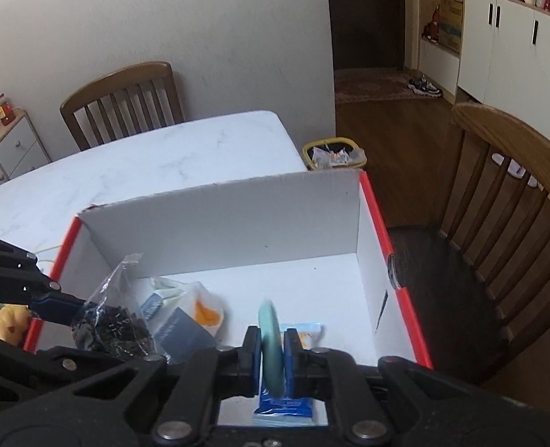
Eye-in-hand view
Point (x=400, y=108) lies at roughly 221.6 cm from the camera.
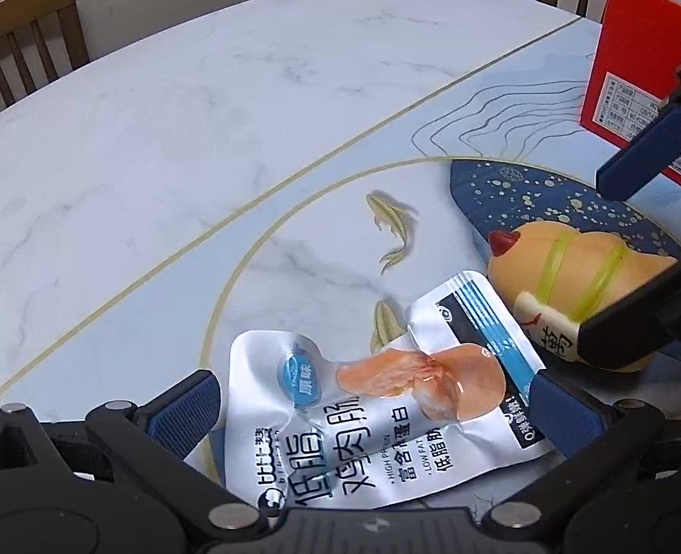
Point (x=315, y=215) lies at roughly 23.7 cm from the camera.
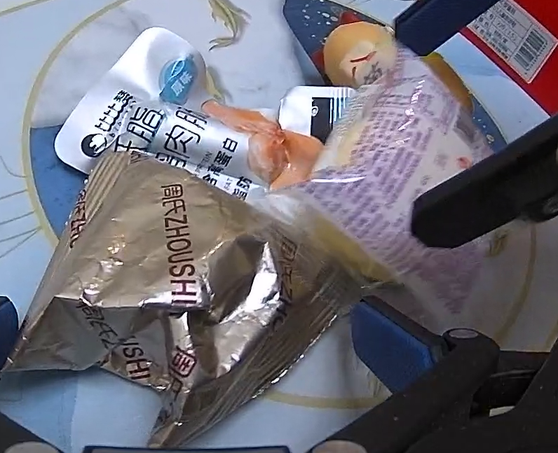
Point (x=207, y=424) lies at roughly 13.2 cm from the camera.
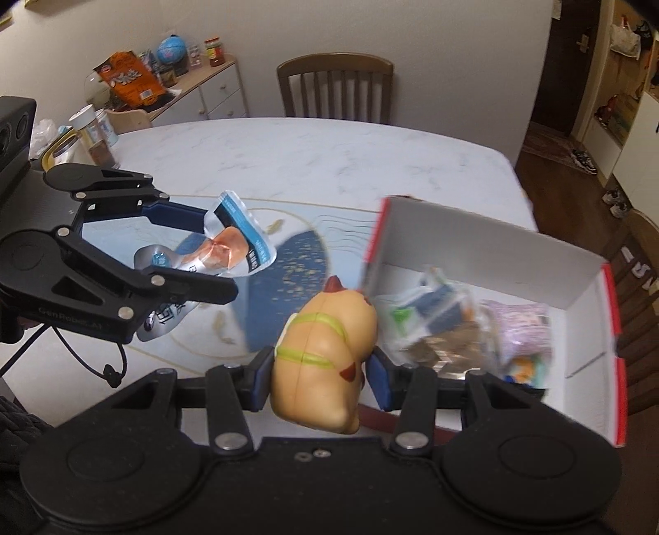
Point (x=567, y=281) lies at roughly 29.0 cm from the camera.
